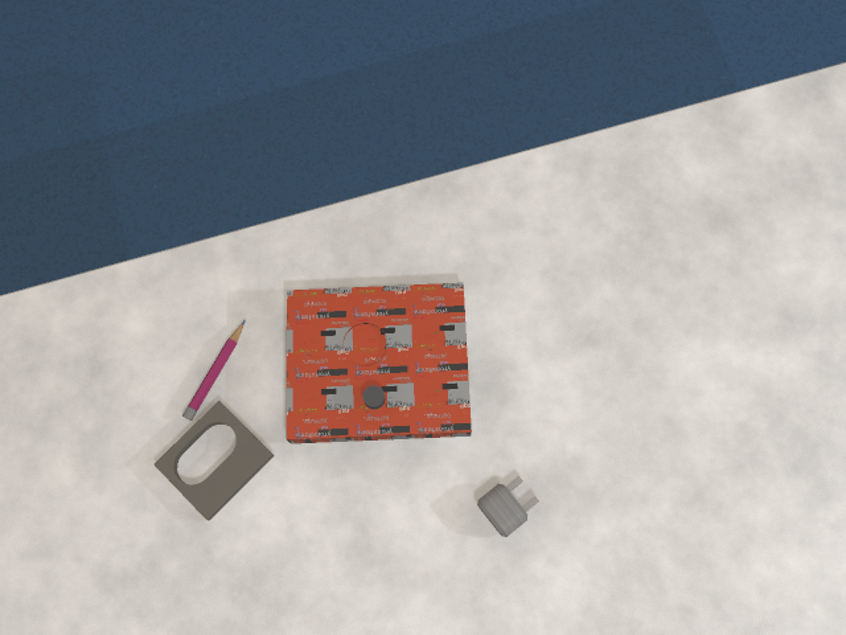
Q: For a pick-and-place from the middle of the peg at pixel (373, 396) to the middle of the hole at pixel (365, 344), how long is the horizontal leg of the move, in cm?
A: Approximately 5 centimeters.
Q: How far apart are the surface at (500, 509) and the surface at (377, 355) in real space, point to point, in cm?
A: Approximately 18 centimeters.
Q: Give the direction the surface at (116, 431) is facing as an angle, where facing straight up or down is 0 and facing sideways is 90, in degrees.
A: Approximately 0°.
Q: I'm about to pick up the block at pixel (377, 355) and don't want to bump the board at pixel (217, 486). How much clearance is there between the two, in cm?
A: Approximately 2 centimeters.
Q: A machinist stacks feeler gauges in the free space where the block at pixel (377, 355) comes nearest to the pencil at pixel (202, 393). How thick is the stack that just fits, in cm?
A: Approximately 4 centimeters.
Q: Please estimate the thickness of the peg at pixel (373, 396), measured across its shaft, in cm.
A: Approximately 2 centimeters.
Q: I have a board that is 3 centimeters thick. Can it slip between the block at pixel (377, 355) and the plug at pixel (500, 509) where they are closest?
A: Yep.
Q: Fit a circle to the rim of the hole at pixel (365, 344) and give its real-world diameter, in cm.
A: Approximately 4 centimeters.
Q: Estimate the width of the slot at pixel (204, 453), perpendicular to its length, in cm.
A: Approximately 4 centimeters.
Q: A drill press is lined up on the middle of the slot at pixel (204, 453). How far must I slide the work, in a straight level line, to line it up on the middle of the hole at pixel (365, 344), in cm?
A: Approximately 17 centimeters.
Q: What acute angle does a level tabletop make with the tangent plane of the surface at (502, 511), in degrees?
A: Approximately 0°.
